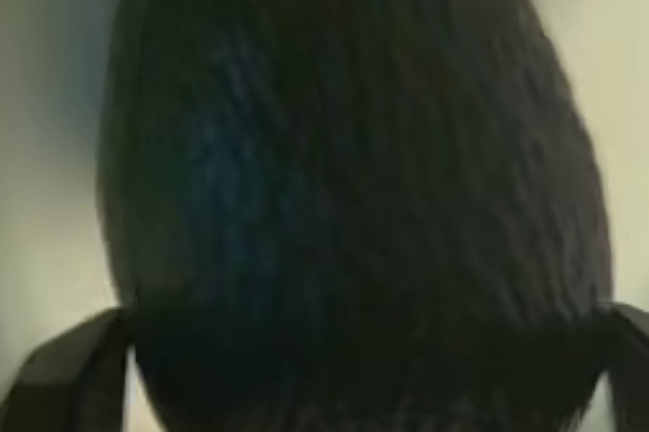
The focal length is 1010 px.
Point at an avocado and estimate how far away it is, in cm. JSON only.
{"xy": [353, 198], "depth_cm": 9.4}
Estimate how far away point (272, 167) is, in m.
0.094
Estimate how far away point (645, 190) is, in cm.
22.5
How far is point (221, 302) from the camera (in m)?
0.099
